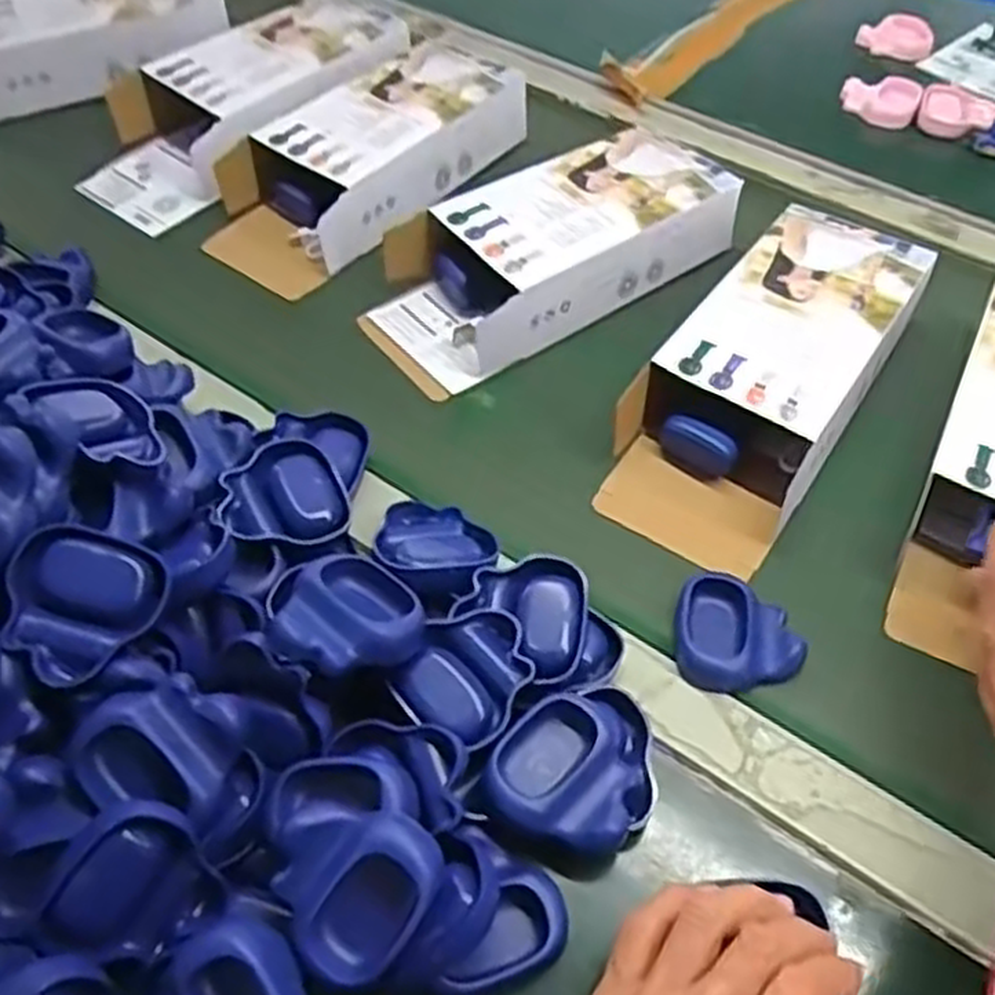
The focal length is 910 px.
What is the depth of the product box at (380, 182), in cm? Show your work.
Edges: (214, 259), (500, 62)
Real size: about 24.2 cm
Apparent size = sqrt((500 - 214)^2 + (259 - 62)^2) = 347 px
Distance = focal length * real size / apparent size = 910 * 24.2 / 347 = 63.5 cm
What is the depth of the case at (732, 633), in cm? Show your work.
Edges: (673, 643), (806, 643)
Real size: about 6.6 cm
Apparent size = 806 - 673 = 133 px
Distance = focal length * real size / apparent size = 910 * 6.6 / 133 = 45.2 cm
